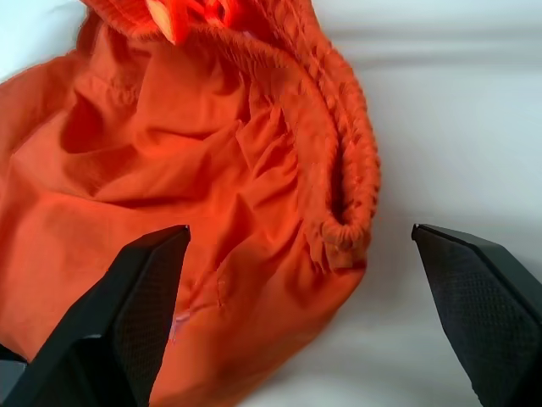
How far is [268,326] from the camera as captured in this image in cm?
9.9

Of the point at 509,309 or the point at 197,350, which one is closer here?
the point at 509,309

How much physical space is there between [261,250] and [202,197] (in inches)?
1.51

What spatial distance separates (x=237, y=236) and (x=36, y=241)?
98mm

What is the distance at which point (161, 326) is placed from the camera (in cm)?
8.2

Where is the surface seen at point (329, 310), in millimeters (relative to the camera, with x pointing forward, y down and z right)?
(94, 30, 18)

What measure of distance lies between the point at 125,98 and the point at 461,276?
0.16 meters

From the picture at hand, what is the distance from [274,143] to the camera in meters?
0.12

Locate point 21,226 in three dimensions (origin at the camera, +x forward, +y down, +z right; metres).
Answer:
(0.158, 0.012, -0.117)

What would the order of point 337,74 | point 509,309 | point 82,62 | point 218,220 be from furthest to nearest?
1. point 82,62
2. point 218,220
3. point 337,74
4. point 509,309

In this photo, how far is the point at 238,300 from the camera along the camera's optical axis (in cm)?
10.6

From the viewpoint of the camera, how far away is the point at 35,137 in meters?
0.17

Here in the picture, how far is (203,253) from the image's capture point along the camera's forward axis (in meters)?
0.12

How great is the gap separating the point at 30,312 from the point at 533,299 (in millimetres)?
171

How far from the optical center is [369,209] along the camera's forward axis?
3.27 inches

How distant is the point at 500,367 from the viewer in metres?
0.07

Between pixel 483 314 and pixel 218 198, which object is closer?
pixel 483 314

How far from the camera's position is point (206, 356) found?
0.10 meters

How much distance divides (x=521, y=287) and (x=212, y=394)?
0.300ft

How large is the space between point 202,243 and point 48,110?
13.5 centimetres

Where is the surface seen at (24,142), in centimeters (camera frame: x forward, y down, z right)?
(17.7, -3.2, -12.9)

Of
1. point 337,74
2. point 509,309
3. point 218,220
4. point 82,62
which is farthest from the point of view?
point 82,62
